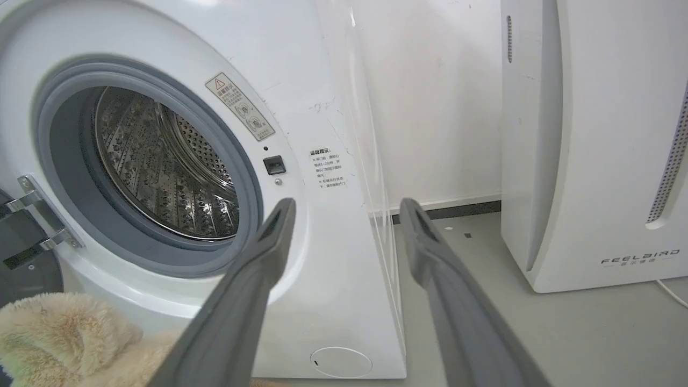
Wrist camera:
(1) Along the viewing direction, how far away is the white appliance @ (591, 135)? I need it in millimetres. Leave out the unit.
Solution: 384
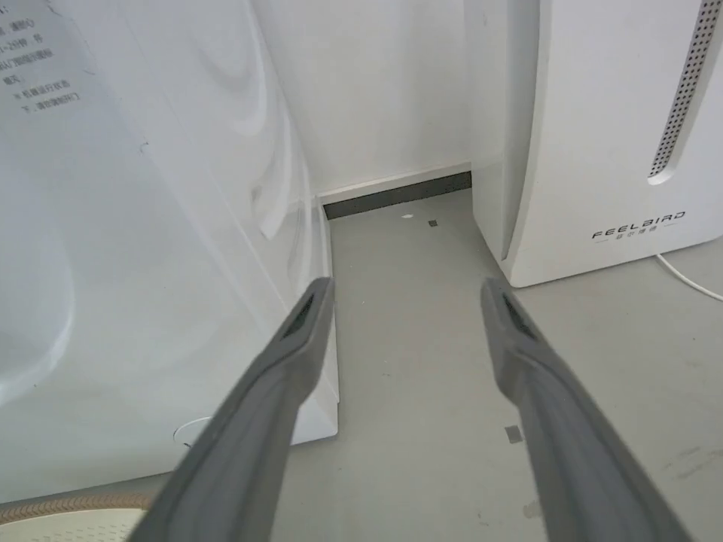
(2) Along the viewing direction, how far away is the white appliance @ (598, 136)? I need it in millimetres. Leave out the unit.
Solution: 388
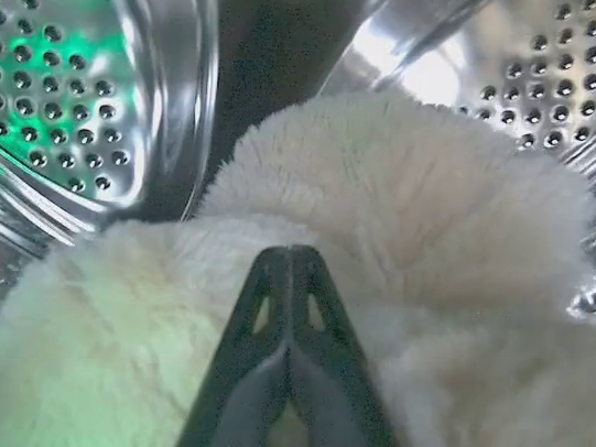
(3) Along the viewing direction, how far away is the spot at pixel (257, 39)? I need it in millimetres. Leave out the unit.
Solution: 303
